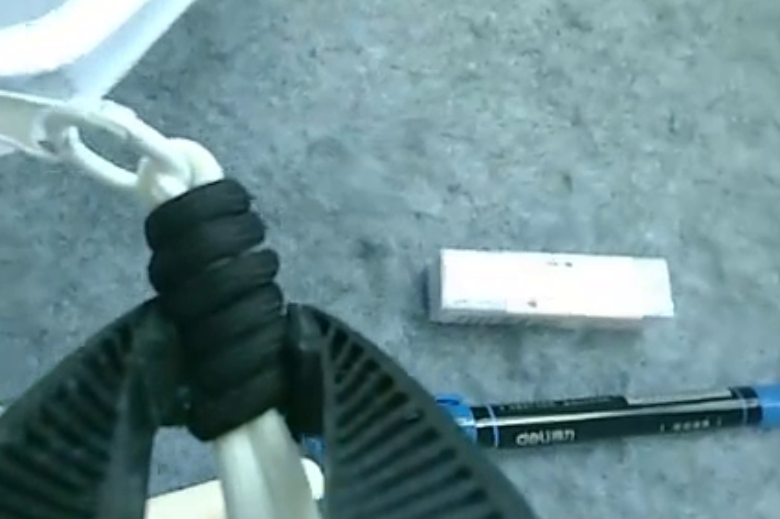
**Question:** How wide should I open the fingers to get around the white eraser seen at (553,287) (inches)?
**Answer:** About 0.7 in

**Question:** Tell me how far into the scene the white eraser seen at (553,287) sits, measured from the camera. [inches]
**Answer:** About 8.3 in

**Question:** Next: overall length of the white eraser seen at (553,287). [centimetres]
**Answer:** About 6.1 cm

